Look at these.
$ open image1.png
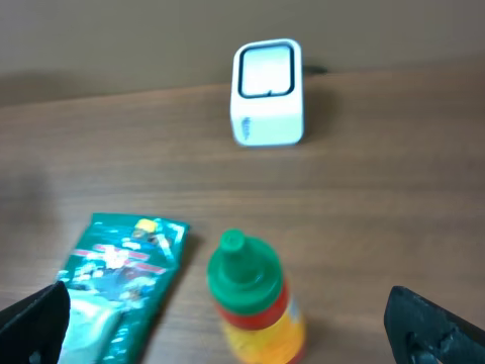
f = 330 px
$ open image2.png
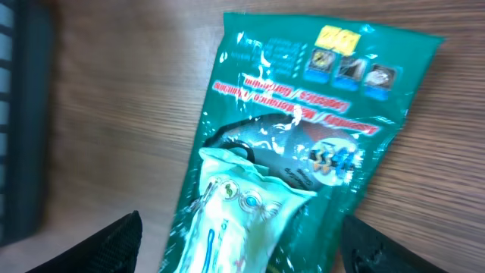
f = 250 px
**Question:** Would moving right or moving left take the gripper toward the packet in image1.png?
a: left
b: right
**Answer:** a

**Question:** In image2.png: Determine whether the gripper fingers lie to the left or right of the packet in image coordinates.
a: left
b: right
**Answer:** a

